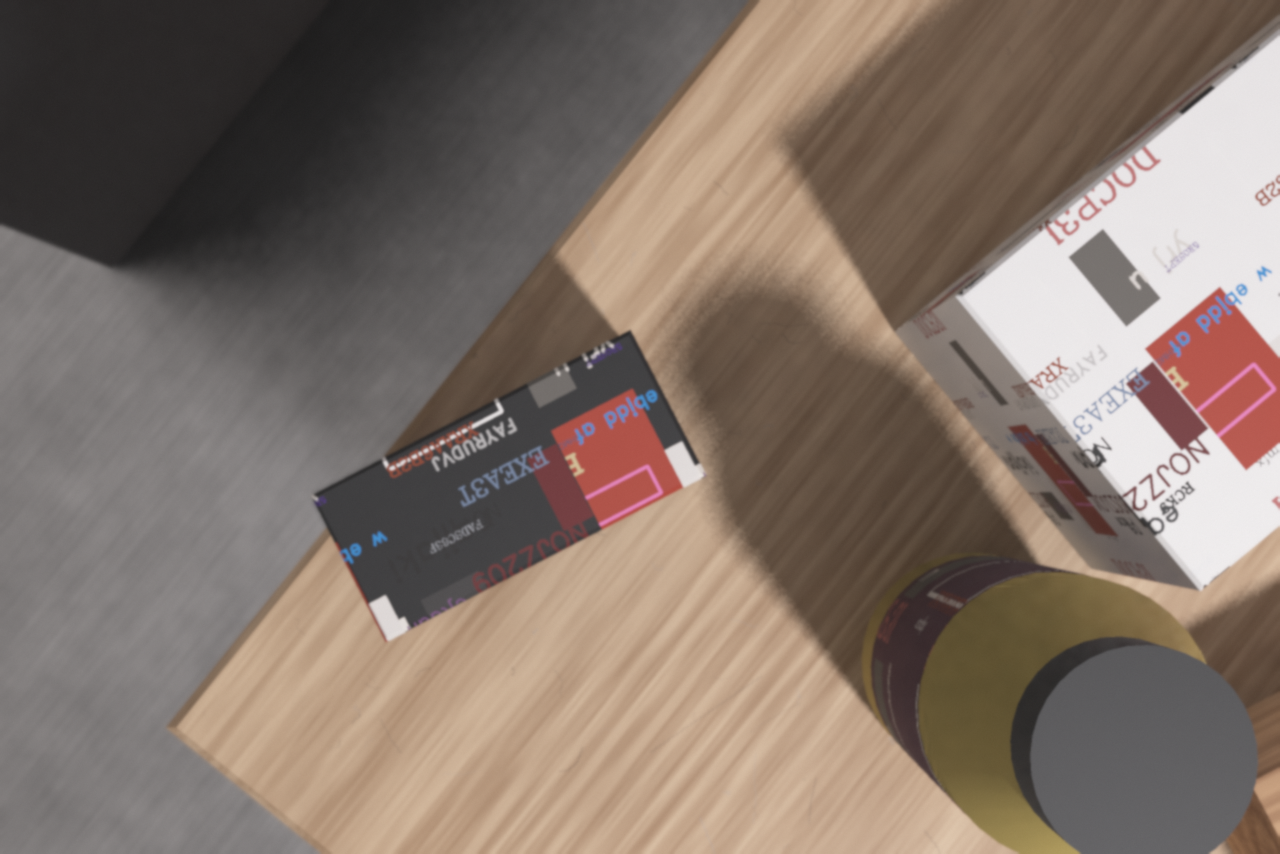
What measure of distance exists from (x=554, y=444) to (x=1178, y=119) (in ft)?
0.379

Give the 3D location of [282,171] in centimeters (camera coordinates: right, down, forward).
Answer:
(-23.4, -16.7, 116.9)

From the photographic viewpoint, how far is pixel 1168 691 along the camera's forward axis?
23.6 centimetres

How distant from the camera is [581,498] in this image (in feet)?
0.993

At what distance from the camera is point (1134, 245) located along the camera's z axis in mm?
290

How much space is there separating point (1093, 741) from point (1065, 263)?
3.44 inches

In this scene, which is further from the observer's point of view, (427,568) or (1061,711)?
(427,568)

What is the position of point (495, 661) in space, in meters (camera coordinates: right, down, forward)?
(-0.029, 0.047, 0.360)

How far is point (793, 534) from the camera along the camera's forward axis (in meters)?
0.361

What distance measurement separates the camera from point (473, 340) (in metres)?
1.165

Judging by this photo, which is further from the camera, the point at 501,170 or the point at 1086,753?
the point at 501,170

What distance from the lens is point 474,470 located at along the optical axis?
30.3 centimetres

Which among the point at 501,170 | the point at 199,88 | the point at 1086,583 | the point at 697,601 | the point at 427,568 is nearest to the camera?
the point at 1086,583

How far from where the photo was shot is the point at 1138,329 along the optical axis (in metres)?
0.290

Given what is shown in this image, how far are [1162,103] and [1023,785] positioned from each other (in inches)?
6.85

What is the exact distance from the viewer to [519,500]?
0.303 meters

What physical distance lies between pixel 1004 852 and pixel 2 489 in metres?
0.941
